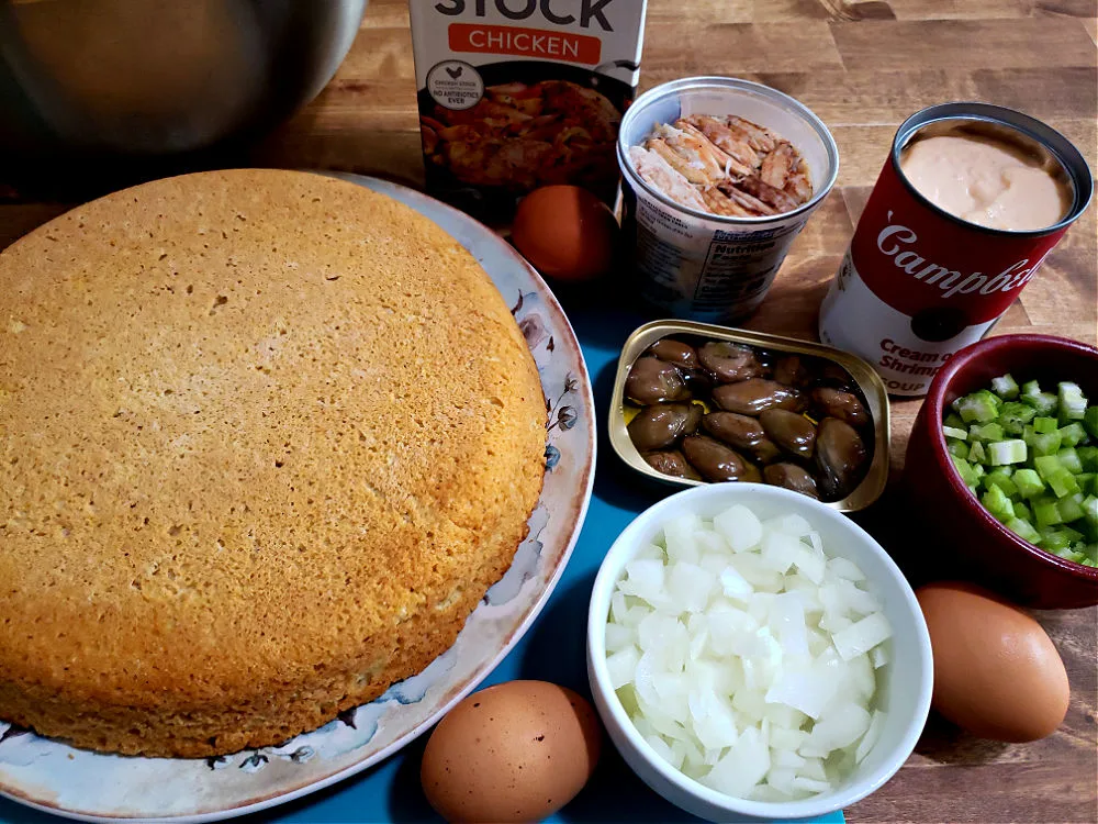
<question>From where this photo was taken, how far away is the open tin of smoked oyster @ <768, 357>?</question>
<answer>Approx. 17.0 inches.</answer>
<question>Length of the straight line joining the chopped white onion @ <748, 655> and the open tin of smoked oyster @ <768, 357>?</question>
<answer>Approx. 4.8 inches.</answer>
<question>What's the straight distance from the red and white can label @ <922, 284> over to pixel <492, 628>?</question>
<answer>Approx. 7.3 inches.</answer>
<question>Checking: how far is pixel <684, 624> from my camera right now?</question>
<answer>Approx. 14.3 inches.</answer>
